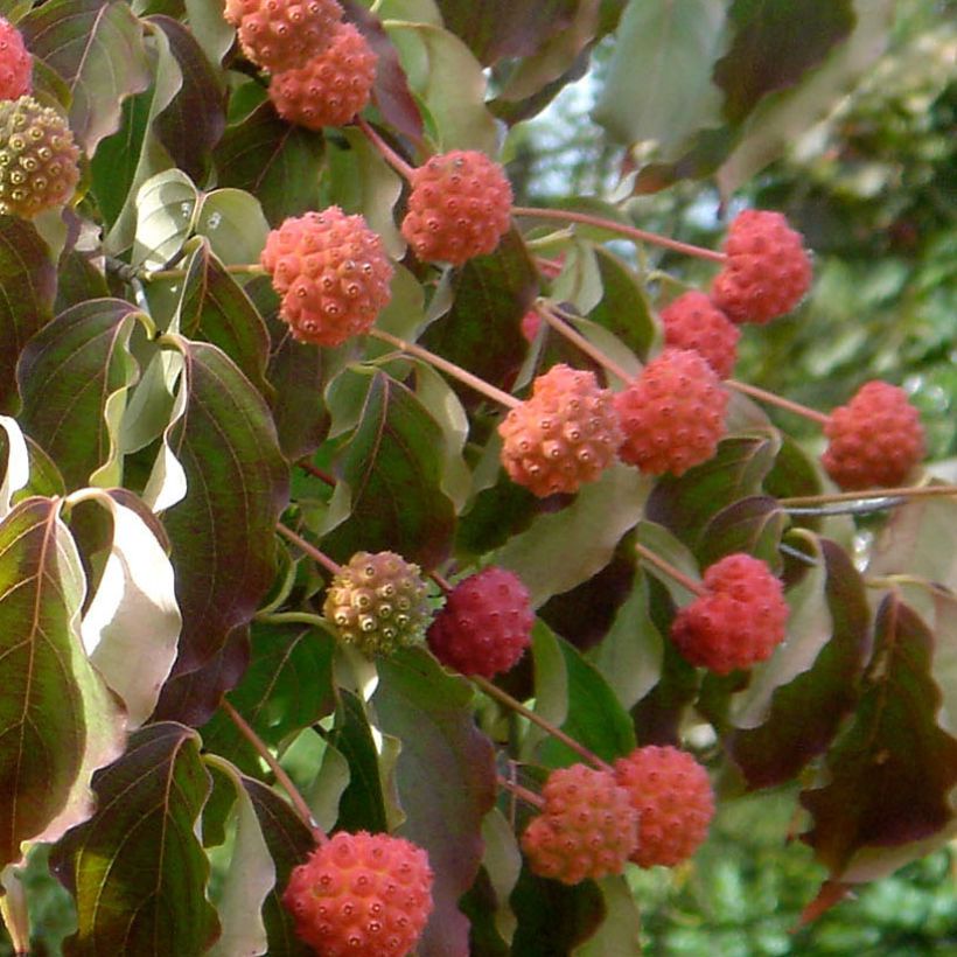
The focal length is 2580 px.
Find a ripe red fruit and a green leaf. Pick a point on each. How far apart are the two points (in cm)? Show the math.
Ripe red fruit: pixel (328, 274), depth ≈ 43.3 cm
Green leaf: pixel (218, 522), depth ≈ 43.2 cm
Difference across the image ≈ 4.5 cm
Depth difference = 43.3 − 43.2 = 0.1 cm
Total distance = √(difference across the image² + depth difference²) = √(4.5² + 0.1²) = 4.5 cm
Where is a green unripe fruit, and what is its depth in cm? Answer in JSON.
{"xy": [378, 603], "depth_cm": 43.4}
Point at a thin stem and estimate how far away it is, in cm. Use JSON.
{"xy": [619, 228], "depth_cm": 53.0}
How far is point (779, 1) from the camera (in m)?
0.539
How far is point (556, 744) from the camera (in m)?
0.513
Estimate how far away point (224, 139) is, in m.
0.491
